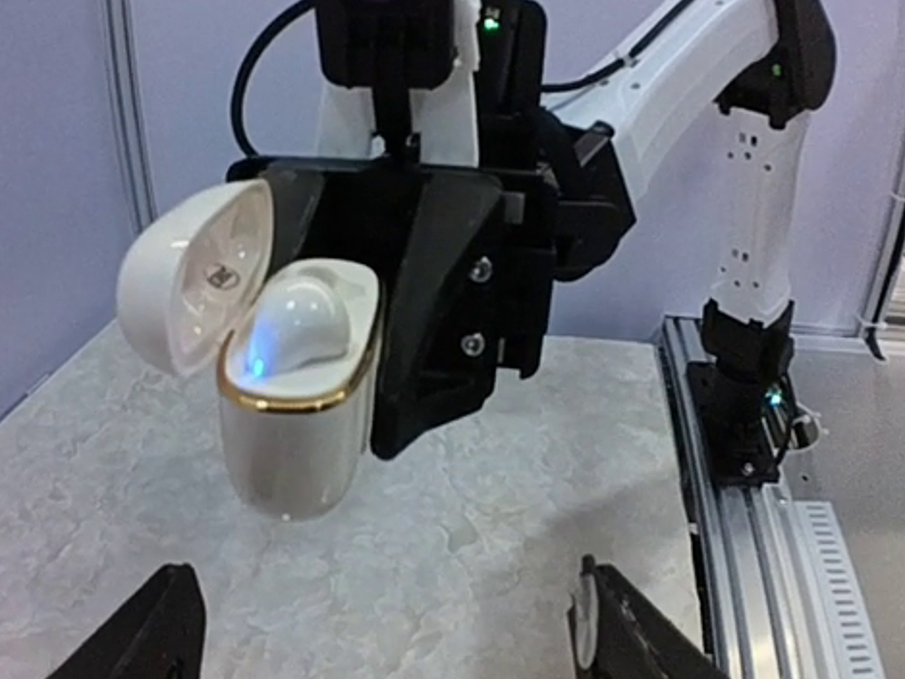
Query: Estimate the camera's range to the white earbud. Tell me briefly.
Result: 92 millimeters from the camera.
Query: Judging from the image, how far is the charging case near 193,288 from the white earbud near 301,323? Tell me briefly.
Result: About 17 millimeters apart.
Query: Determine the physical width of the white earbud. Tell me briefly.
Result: Roughly 14 millimeters.
